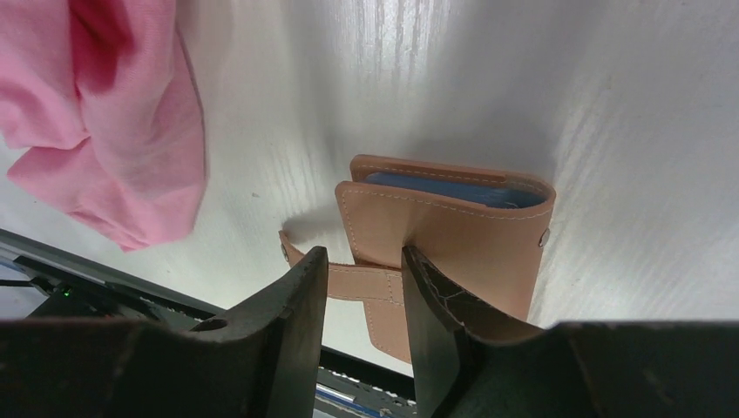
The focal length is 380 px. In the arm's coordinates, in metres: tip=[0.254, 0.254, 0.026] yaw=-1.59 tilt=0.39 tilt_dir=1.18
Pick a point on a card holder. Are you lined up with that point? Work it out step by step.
Card holder: pixel (453, 239)
Spot straight below the gripper: (370, 239)
Error right in the picture ≈ 0.033 m
Error up in the picture ≈ 0.016 m
Picture right, in the arm's axes = (cos(yaw), sin(yaw)) = (cos(-1.59), sin(-1.59)) = (-0.019, -1.000)
Picture up, in the arm's axes = (-sin(yaw), cos(yaw)) = (1.000, -0.019)
Move = error right × picture right + error up × picture up = 0.033 × (-0.019, -1.000) + 0.016 × (1.000, -0.019) = (0.015, -0.033) m
New position = tip + move = (0.254, 0.254) + (0.015, -0.033) = (0.269, 0.221) m
Distance to move = √(0.015² + (-0.033)²) = 0.036 m
Lined up (within 0.02 m)? 0.036 ≥ 0.02, so no
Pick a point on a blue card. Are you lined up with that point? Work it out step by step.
Blue card: pixel (435, 187)
Spot straight below the gripper: (370, 239)
Error right in the picture ≈ 0.021 m
Error up in the picture ≈ 0.028 m
Picture right, in the arm's axes = (cos(yaw), sin(yaw)) = (cos(-1.59), sin(-1.59)) = (-0.019, -1.000)
Picture up, in the arm's axes = (-sin(yaw), cos(yaw)) = (1.000, -0.019)
Move = error right × picture right + error up × picture up = 0.021 × (-0.019, -1.000) + 0.028 × (1.000, -0.019) = (0.028, -0.022) m
New position = tip + move = (0.254, 0.254) + (0.028, -0.022) = (0.282, 0.232) m
Distance to move = √(0.028² + (-0.022)²) = 0.036 m
Lined up (within 0.02 m)? 0.036 ≥ 0.02, so no
